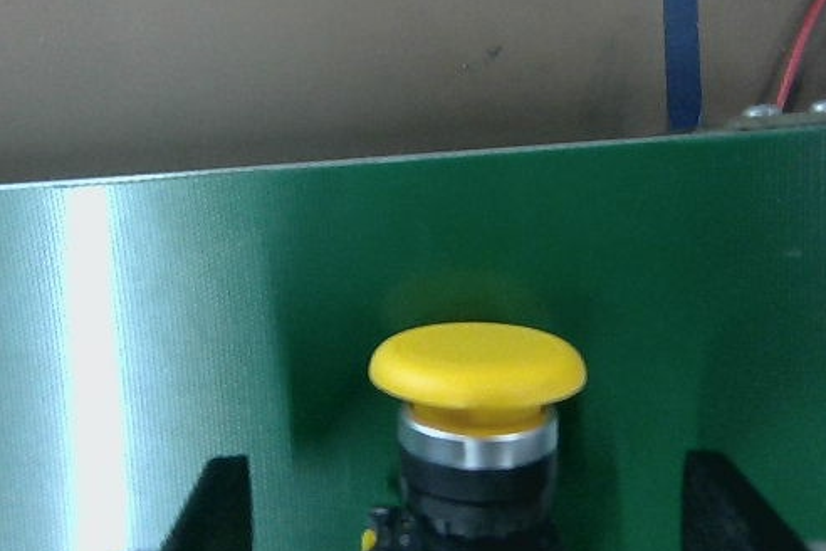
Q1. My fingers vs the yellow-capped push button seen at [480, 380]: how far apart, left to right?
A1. Right by 0.002 m.

